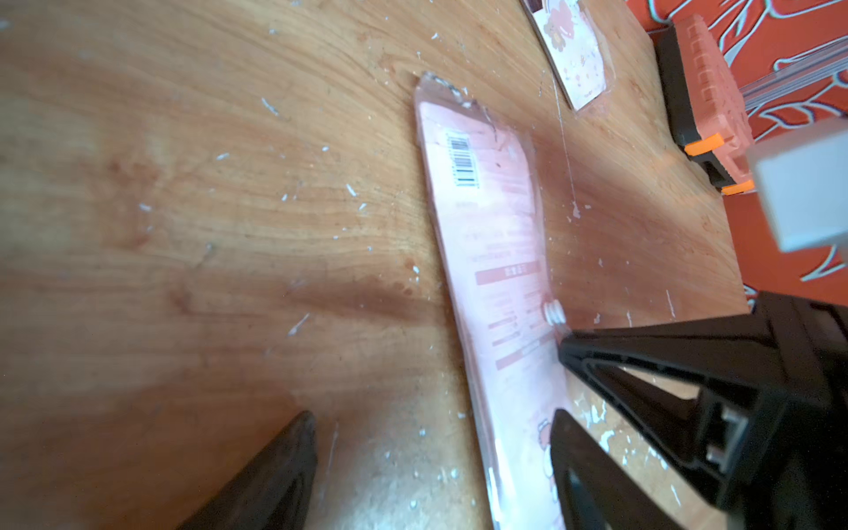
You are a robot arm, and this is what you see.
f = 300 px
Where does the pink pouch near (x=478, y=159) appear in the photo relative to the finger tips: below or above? In the photo, the pink pouch near (x=478, y=159) is above the finger tips.
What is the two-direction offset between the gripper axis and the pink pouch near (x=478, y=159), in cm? It's 2.8 centimeters to the right and 5.8 centimeters up in the gripper's frame.
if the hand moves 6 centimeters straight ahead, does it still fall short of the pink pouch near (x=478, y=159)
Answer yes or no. yes
